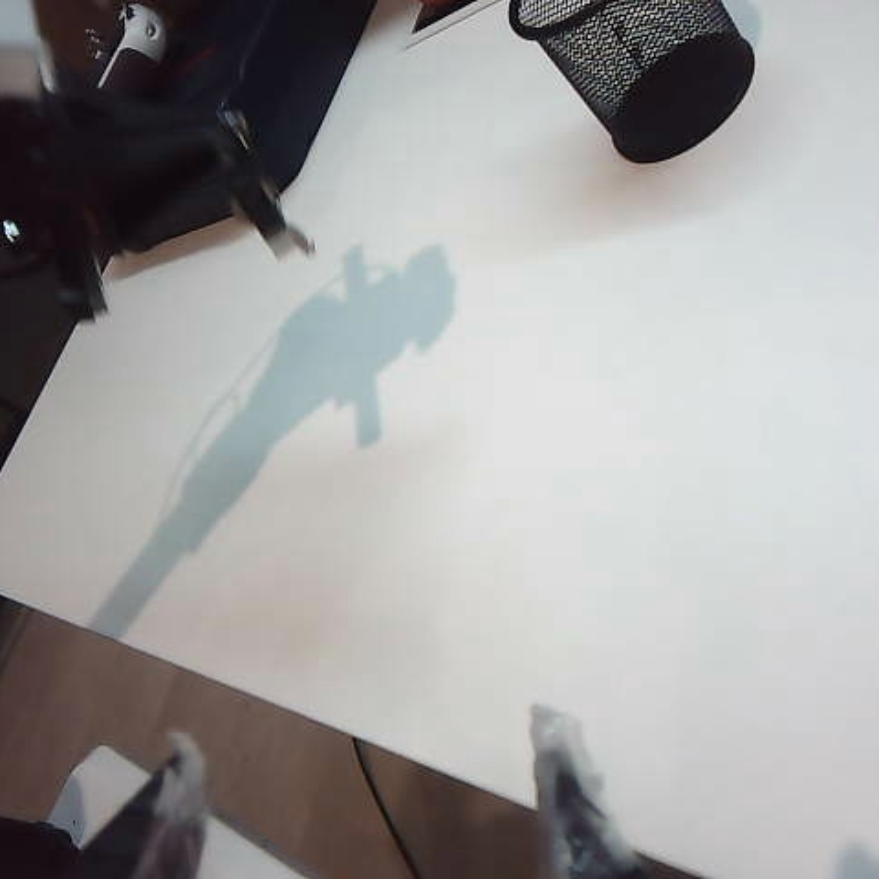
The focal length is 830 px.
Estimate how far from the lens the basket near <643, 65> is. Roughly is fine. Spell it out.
Seventeen inches

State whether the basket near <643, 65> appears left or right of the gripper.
Right

